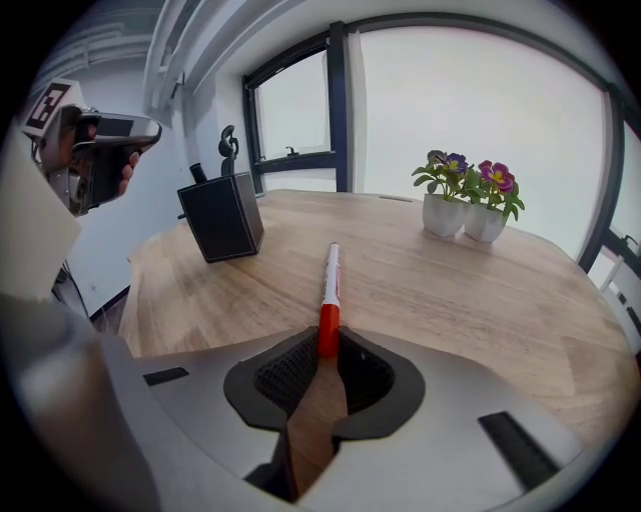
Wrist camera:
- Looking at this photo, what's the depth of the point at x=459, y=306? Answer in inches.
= 4.6
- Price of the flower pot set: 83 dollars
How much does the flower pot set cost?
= The flower pot set costs 83 dollars.
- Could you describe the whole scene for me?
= A gripper with dark jaws reaches over a light wooden table, with a red and white marker at its tips. Further back on the table are a black square holder and two white pots of colourful flowers, with large frosted windows behind them. At the left, a hand is holding another device with a black and white printed tag near it.
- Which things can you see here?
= I can see a marker, a black holder, two potted flowers, a wooden table, windows, a gripper and part of a hand holding a device.
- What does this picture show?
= It shows a gripper at a wooden table with a red and white marker between its jaws, and a black holder and two potted flowers further back.
